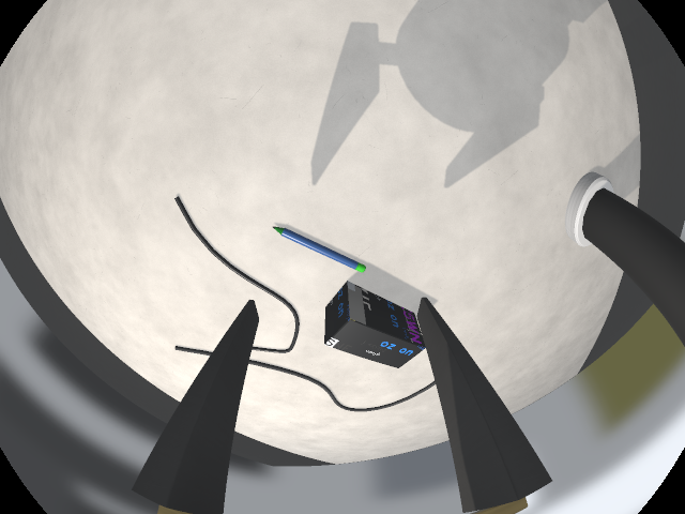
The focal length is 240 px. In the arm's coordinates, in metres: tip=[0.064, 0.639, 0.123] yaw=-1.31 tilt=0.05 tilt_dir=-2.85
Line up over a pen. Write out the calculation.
Pen: pixel (320, 248)
Going straight down, the gripper lands at: (336, 231)
Offset right in the picture ≈ -0.014 m
Offset up in the picture ≈ -0.012 m
Picture right, in the arm's axes = (cos(yaw), sin(yaw)) = (cos(-1.31), sin(-1.31)) = (0.258, -0.966)
Picture up, in the arm's axes = (-sin(yaw), cos(yaw)) = (0.966, 0.258)
Move = offset right * picture right + offset up * picture up = -0.014 * (0.258, -0.966) + (-0.012) * (0.966, 0.258) = (-0.015, 0.010) m
Target = tip + move = (0.064, 0.639) + (-0.015, 0.010) = (0.049, 0.649) m
Distance to move = sqrt((-0.015)^2 + 0.010^2) = 0.018 m
Lined up before the move (within 0.02 m)? 0.018 < 0.02, so yes
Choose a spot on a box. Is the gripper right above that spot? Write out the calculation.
Box: pixel (371, 327)
Going straight down, the gripper lands at: (336, 231)
Offset right in the picture ≈ 0.027 m
Offset up in the picture ≈ -0.061 m
Picture right, in the arm's axes = (cos(yaw), sin(yaw)) = (cos(-1.31), sin(-1.31)) = (0.258, -0.966)
Picture up, in the arm's axes = (-sin(yaw), cos(yaw)) = (0.966, 0.258)
Move = offset right * picture right + offset up * picture up = 0.027 * (0.258, -0.966) + (-0.061) * (0.966, 0.258) = (-0.052, -0.042) m
Target = tip + move = (0.064, 0.639) + (-0.052, -0.042) = (0.012, 0.597) m
Distance to move = sqrt((-0.052)^2 + (-0.042)^2) = 0.067 m
Lined up (within 0.02 m)? 0.067 >= 0.02, so no
